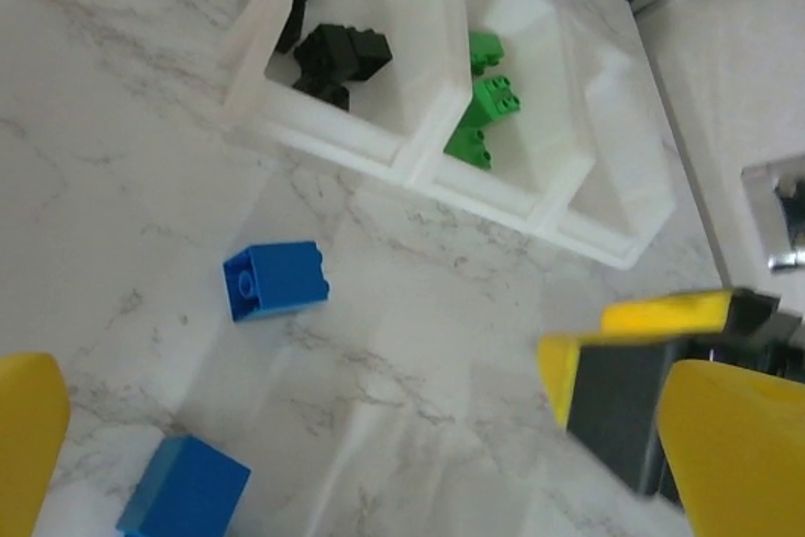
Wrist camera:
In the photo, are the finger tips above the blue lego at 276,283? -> no
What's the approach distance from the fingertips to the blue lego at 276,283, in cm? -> 15.8 cm
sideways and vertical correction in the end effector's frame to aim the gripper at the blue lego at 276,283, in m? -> 0.042 m left / 0.100 m down
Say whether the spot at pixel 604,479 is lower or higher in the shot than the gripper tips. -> lower
